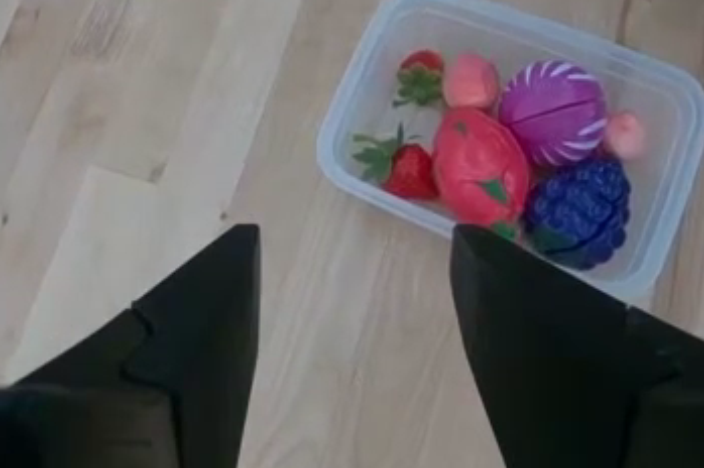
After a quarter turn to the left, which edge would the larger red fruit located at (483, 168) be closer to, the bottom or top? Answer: top
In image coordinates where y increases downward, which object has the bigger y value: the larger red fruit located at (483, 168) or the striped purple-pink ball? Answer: the larger red fruit
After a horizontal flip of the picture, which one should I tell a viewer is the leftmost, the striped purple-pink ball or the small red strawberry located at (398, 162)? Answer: the striped purple-pink ball
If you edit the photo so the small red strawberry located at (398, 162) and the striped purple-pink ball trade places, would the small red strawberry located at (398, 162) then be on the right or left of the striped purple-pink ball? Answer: right
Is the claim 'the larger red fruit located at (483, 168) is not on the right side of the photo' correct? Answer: no
